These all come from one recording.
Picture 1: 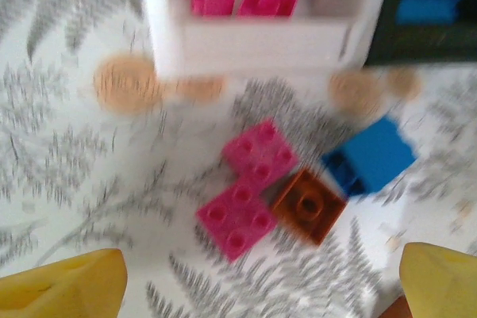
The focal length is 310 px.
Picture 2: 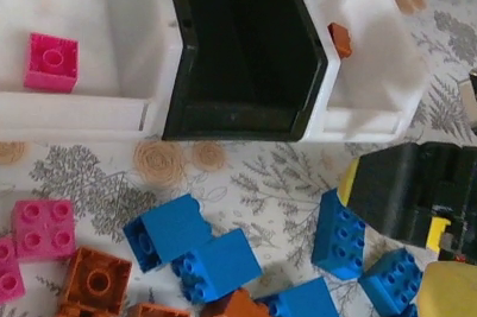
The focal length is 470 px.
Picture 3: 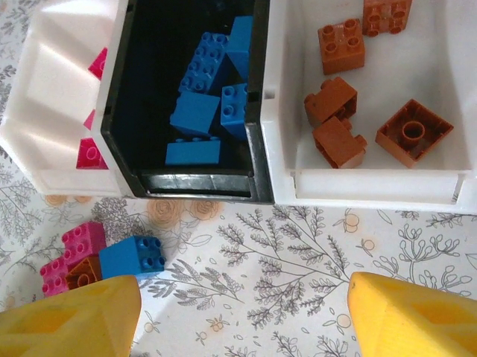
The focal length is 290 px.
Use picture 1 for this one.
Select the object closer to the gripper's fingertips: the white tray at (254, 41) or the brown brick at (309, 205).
brown brick

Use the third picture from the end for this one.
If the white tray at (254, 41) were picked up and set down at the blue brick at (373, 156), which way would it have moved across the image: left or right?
right

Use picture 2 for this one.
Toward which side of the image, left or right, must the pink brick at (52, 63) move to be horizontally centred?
right

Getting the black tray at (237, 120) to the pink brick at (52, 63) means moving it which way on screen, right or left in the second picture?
left

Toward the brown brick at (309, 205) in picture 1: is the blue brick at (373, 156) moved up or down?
down

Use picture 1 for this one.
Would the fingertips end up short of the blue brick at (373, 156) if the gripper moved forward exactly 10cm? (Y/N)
N

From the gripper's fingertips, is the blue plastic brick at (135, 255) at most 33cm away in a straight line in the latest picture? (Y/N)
Y

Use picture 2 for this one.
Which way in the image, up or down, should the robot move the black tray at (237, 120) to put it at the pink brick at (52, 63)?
up

